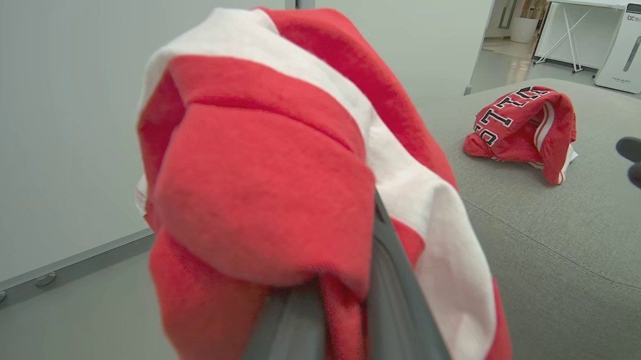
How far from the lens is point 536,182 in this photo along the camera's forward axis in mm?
408

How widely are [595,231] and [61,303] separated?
34.85 inches

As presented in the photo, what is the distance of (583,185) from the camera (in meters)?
0.40

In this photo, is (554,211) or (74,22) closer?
(554,211)

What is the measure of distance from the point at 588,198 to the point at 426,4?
77.9cm

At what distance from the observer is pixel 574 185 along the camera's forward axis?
0.40 metres

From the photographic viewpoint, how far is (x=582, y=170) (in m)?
0.43

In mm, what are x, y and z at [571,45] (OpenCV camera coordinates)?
(2511, -1349, 2770)

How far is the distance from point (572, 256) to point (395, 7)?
0.77 metres

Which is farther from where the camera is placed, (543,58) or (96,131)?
(543,58)

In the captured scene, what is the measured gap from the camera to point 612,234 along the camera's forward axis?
1.092ft

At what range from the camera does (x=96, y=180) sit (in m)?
0.57

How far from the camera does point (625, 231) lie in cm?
33.4

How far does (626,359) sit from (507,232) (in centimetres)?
17.4

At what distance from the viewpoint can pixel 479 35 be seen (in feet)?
3.81

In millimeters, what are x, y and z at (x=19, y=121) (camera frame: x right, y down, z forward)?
(-462, -89, 463)

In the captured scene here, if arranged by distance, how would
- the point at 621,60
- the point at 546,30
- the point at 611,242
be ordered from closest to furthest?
the point at 611,242 → the point at 621,60 → the point at 546,30

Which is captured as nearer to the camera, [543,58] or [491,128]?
[491,128]

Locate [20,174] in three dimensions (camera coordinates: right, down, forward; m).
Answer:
(-0.486, -0.008, 0.496)

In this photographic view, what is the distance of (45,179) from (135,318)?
29.3cm

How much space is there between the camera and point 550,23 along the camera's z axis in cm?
290.2

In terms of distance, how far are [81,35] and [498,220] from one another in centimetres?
66.7

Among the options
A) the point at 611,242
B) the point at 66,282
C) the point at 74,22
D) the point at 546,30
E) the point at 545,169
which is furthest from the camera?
the point at 546,30
